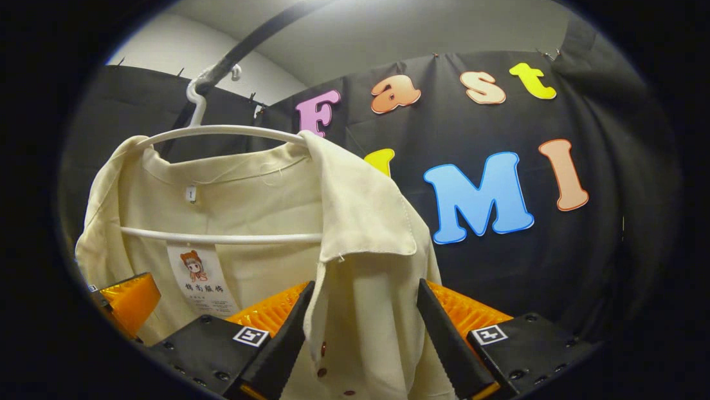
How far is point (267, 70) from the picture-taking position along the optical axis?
201.4 centimetres

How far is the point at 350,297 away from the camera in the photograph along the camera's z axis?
122 mm

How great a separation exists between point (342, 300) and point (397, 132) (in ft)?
2.379

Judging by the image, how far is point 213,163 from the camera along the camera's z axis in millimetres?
130

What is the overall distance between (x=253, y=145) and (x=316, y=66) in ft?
6.643

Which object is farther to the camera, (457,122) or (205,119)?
(205,119)

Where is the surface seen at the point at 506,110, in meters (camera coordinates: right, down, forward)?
(0.564, -0.382, 0.548)

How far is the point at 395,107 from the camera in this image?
0.758 meters

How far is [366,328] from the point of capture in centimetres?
11.3

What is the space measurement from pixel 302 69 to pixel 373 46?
1.033m

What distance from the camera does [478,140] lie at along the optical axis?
58.5 centimetres

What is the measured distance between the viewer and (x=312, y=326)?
98 millimetres

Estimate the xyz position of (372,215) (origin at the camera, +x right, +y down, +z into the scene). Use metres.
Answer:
(0.010, 0.010, 0.121)

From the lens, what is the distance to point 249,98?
3.850 feet

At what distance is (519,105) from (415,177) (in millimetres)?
560

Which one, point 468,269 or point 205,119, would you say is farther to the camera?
point 205,119

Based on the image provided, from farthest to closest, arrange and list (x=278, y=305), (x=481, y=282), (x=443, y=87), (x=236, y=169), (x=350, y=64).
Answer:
1. (x=350, y=64)
2. (x=443, y=87)
3. (x=481, y=282)
4. (x=236, y=169)
5. (x=278, y=305)

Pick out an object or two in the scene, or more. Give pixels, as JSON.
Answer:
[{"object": "larger white label", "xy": [199, 275]}]
